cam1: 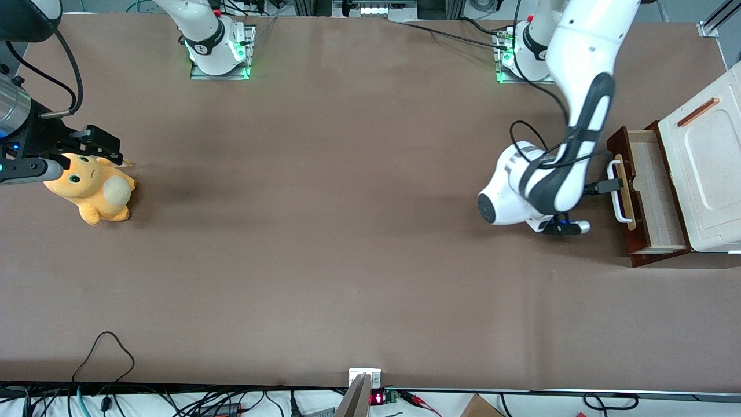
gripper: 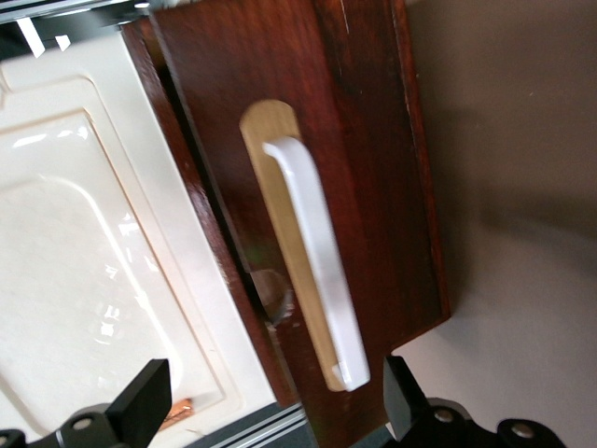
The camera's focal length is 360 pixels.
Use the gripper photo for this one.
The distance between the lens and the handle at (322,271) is 196mm.
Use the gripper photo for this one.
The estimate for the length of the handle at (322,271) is 182mm.
